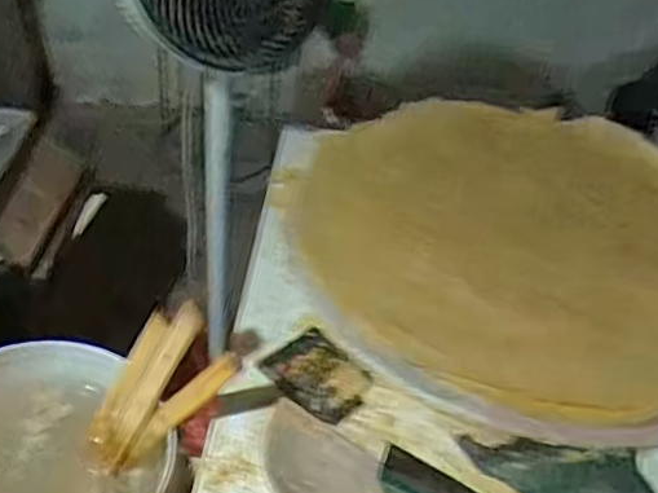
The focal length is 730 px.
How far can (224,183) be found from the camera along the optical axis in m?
1.423

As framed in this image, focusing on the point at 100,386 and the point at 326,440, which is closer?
the point at 326,440

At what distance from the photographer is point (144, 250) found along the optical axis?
1.602 m

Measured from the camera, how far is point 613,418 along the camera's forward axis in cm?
80.6

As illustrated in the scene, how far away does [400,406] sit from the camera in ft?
2.600

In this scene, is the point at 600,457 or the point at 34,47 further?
the point at 34,47

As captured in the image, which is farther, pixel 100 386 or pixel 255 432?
pixel 100 386

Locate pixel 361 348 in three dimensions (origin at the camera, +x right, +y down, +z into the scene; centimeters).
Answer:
(3.6, 11.9, 84.3)

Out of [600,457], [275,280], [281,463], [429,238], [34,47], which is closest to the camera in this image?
[281,463]

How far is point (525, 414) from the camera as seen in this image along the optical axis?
79.4 centimetres

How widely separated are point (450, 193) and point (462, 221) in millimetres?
60

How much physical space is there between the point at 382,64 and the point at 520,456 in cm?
145.8

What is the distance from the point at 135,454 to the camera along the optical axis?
2.443 feet

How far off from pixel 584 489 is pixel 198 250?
1.000 m

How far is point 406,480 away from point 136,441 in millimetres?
287

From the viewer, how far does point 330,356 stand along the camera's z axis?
32.83 inches

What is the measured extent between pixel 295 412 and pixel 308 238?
269 mm

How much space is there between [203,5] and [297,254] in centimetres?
32.3

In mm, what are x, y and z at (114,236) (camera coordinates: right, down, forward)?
(-470, -22, 1569)

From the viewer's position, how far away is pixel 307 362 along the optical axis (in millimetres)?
823

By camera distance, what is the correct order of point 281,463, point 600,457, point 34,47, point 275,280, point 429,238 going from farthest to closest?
point 34,47 > point 429,238 > point 275,280 > point 600,457 > point 281,463

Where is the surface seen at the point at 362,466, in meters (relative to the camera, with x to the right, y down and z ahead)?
(0.033, 0.218, 0.712)

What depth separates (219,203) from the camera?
1.450 metres
